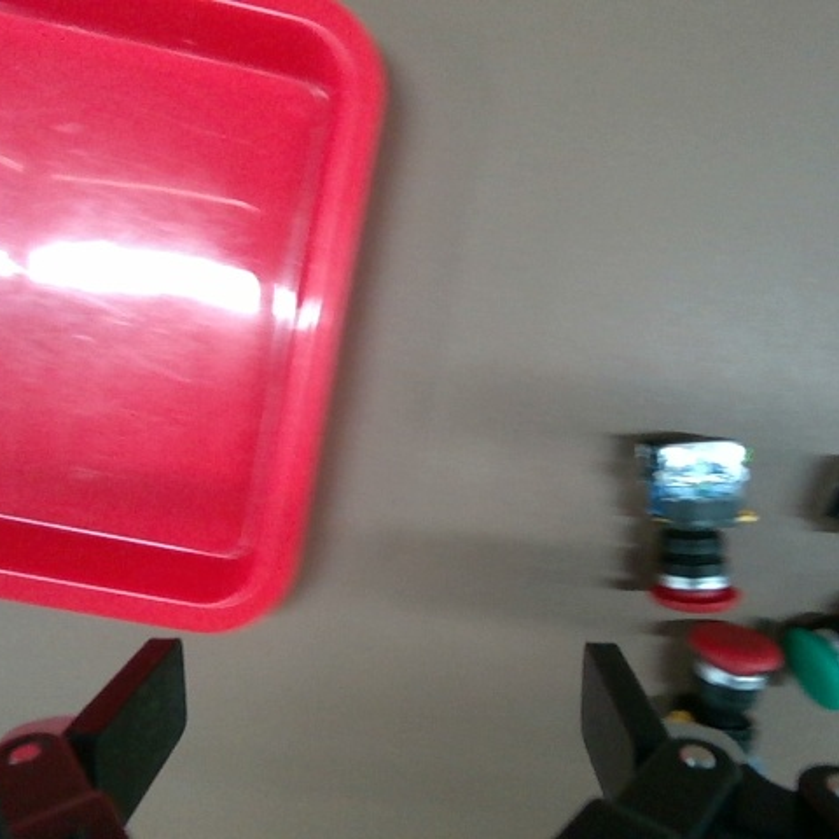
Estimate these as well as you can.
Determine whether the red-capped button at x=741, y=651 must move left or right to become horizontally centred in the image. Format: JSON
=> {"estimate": "left"}
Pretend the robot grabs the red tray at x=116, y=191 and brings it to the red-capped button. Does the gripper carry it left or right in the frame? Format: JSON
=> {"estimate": "right"}
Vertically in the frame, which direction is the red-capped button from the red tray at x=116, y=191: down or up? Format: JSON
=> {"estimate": "down"}
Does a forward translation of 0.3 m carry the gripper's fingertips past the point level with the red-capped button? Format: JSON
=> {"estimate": true}
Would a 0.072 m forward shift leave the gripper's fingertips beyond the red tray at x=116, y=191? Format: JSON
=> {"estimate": false}
